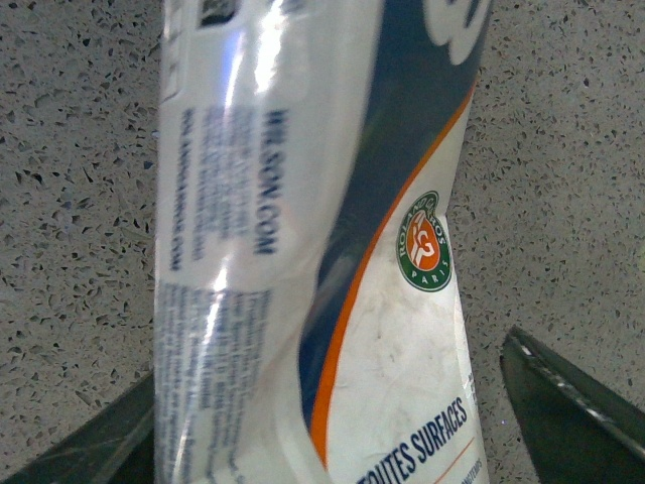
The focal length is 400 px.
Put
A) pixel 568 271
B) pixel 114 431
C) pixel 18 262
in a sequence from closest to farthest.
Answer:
pixel 114 431, pixel 18 262, pixel 568 271

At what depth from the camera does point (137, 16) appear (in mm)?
111

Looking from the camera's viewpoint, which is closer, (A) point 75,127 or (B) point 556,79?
(A) point 75,127

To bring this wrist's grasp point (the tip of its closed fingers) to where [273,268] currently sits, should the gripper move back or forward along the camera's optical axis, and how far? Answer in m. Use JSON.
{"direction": "back", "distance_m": 0.043}

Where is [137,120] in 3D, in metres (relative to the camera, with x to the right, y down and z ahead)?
(-0.053, -0.036, 0.113)

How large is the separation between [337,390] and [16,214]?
9.6cm

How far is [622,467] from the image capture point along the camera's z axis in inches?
2.50

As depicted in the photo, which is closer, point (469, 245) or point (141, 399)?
point (141, 399)

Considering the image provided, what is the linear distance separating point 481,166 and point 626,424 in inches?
4.07

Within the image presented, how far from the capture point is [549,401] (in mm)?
80

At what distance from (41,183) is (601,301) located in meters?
0.214

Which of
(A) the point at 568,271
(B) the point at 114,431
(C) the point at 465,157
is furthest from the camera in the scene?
(A) the point at 568,271

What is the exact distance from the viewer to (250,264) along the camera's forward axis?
0.056 metres

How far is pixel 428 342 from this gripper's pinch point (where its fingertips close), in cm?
2.1

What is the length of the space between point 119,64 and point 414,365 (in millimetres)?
114

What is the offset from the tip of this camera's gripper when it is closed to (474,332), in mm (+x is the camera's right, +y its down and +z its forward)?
(51, 11, 55)

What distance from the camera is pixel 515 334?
95 mm

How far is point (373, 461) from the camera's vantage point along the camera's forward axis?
85mm

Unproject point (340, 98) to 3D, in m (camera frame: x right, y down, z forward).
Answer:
(0.002, -0.021, 0.057)

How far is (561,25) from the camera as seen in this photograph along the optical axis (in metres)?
0.157

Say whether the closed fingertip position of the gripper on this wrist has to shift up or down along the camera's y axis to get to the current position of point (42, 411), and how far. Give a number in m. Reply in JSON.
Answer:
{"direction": "down", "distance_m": 0.024}

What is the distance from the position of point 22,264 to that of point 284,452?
3.55 inches

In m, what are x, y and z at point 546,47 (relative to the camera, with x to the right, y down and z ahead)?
(0.088, -0.078, 0.156)

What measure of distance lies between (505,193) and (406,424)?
0.332ft

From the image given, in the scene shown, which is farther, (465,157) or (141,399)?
(465,157)

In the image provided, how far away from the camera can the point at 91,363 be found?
11.5 cm

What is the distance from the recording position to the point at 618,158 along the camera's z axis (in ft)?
0.563
